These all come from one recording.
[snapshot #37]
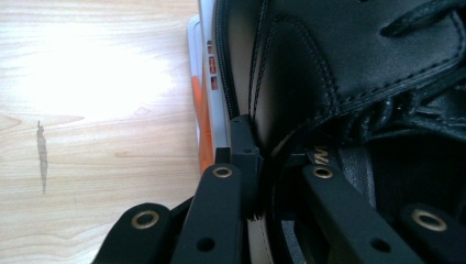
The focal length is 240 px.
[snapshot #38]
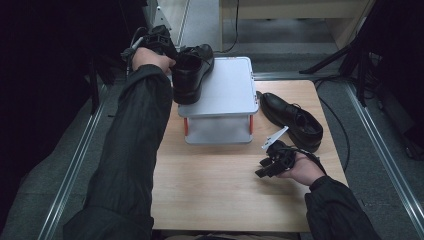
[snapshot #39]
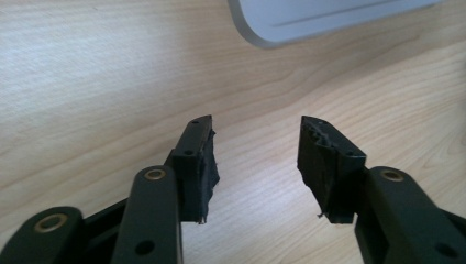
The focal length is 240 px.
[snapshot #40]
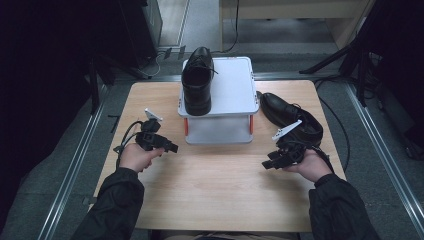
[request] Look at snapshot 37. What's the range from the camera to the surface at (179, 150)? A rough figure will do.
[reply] About 34 centimeters
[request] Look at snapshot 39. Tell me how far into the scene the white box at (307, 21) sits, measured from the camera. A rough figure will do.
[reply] About 16 centimeters
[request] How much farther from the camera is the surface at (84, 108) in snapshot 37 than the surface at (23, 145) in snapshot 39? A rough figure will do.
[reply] 21 centimeters
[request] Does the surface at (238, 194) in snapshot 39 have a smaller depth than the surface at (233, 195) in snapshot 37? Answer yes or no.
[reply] No
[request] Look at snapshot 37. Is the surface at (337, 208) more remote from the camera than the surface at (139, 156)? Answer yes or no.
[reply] No
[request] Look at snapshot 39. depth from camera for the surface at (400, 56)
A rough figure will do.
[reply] About 22 centimeters
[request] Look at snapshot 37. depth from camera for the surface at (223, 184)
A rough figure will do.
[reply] About 7 centimeters
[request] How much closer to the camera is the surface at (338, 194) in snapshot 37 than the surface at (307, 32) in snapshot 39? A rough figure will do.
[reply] 9 centimeters
